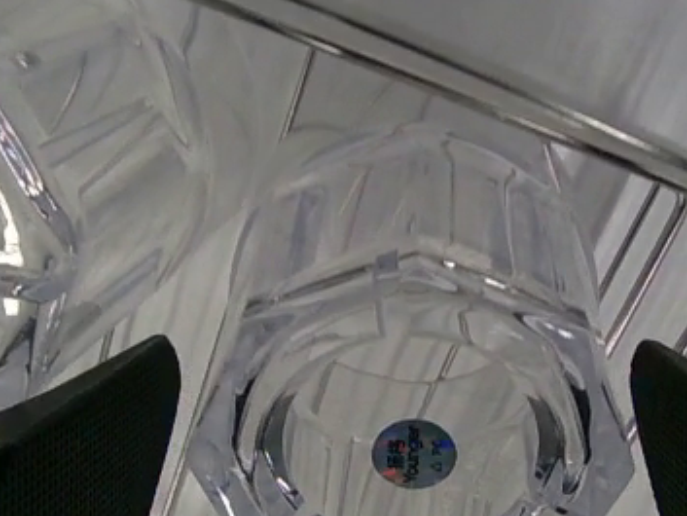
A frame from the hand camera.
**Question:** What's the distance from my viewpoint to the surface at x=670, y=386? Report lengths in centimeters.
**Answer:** 12.5 centimeters.

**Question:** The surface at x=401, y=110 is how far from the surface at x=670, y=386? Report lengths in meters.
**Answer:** 0.109 meters.

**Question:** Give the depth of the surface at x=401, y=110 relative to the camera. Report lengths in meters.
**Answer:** 0.206 meters.

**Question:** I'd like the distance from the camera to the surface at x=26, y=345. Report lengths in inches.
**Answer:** 4.6 inches.

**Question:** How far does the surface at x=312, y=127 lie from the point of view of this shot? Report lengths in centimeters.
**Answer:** 20.9 centimeters.

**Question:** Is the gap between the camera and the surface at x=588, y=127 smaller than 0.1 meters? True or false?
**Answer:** False.

